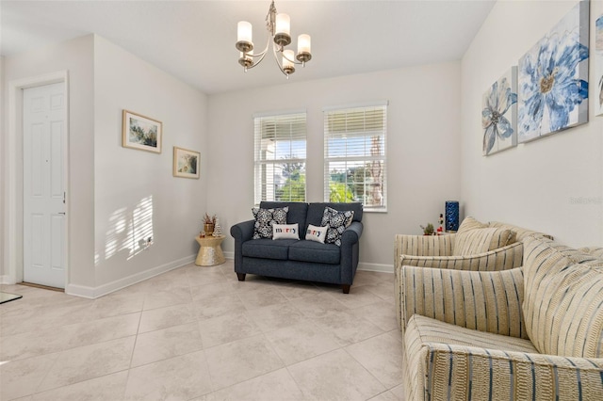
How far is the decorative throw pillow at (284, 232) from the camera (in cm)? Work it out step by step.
Edge pixels: (272, 231), (298, 231)
Physical span: about 33.8 cm
Apparent span = 298 - 272 = 26 px
Focal length: about 270 px
Depth = focal length * physical span / apparent span = 270 * 33.8 / 26 = 351.0 cm
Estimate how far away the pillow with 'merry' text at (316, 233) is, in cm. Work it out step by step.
Edge pixels: (306, 231), (326, 235)
Physical span: about 25.3 cm
Apparent span = sqrt((326 - 306)^2 + (235 - 231)^2) = 20 px
Depth = focal length * physical span / apparent span = 270 * 25.3 / 20 = 341.6 cm
